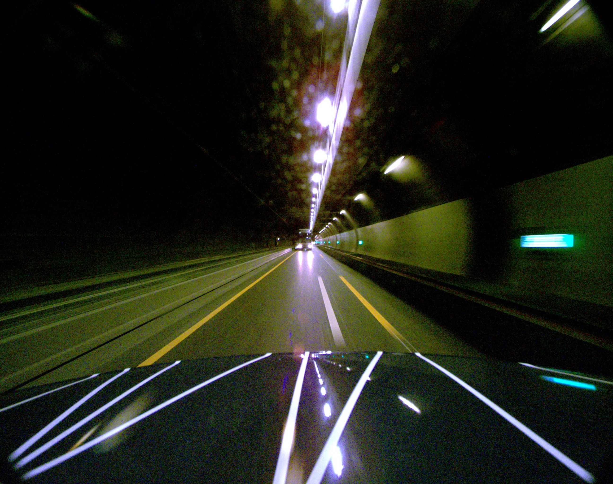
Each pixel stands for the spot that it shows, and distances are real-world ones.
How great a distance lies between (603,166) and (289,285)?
8.33 metres

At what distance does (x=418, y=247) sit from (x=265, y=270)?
8.81 metres

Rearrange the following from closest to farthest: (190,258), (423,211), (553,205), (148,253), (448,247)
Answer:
(553,205)
(448,247)
(423,211)
(148,253)
(190,258)

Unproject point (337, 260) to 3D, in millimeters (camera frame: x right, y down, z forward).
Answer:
(2648, 1385, 19014)

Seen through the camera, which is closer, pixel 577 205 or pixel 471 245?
pixel 577 205

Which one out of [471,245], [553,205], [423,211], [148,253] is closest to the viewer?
[553,205]

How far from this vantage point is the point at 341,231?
39.2 metres

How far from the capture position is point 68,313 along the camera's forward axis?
18.2ft

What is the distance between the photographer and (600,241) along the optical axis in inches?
177

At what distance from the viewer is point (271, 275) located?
11.0 meters

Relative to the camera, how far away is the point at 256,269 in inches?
515

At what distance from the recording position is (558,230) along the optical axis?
5216mm

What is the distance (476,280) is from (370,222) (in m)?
13.0

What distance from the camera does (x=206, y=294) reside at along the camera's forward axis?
6.66m

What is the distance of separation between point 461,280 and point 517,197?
334 cm

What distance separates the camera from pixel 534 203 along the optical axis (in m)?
5.69

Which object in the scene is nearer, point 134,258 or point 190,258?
point 134,258

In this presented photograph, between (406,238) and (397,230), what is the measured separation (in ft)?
4.60

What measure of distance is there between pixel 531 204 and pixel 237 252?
30804mm

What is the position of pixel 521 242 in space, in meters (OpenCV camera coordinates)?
(6.12, -0.07, 6.16)

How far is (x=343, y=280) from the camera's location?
29.7 ft

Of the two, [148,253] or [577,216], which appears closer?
[577,216]

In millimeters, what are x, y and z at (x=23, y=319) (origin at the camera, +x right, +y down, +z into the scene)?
(-6771, 1783, 5132)
